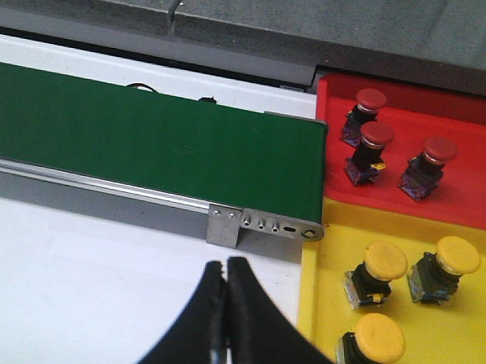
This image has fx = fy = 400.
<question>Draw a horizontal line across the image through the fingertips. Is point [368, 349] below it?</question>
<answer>yes</answer>
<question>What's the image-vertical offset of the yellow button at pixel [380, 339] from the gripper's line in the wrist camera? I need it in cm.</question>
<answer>down by 15 cm</answer>
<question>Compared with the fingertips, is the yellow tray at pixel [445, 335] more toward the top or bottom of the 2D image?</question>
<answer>bottom</answer>
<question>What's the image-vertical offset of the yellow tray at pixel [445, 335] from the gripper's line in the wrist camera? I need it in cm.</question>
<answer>down by 21 cm</answer>
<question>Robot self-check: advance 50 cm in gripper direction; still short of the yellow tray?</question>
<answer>no</answer>
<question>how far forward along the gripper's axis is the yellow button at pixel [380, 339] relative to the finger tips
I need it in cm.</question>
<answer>15 cm</answer>
